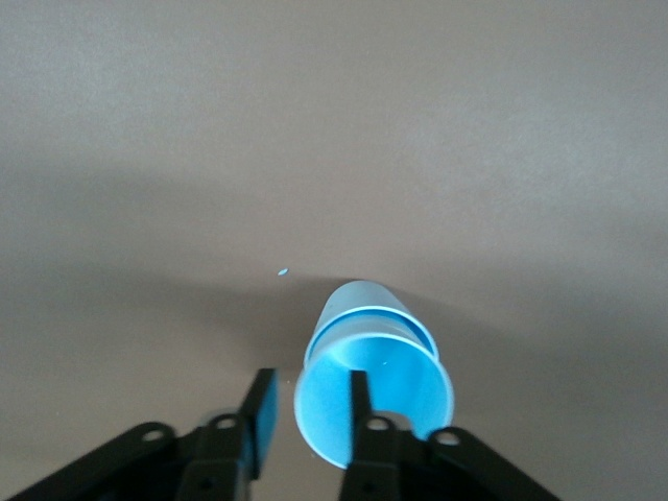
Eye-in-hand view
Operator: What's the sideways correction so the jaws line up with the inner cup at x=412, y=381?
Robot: 5.3 cm to the right
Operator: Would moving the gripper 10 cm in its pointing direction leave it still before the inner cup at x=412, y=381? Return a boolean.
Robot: false
